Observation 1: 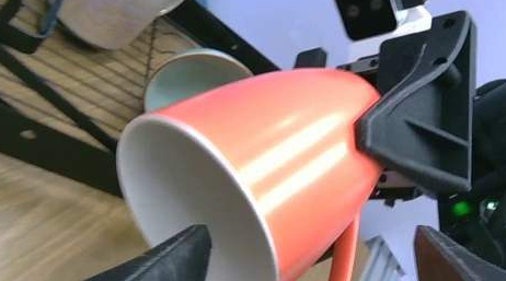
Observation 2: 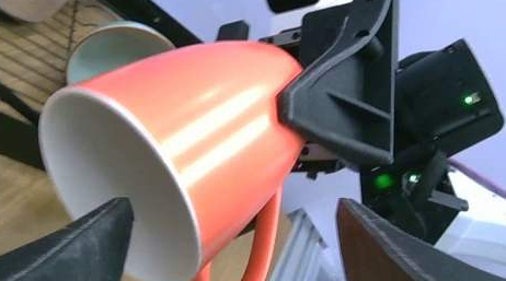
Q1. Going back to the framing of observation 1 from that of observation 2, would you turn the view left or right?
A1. left

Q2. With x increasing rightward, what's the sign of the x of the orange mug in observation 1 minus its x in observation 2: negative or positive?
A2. positive

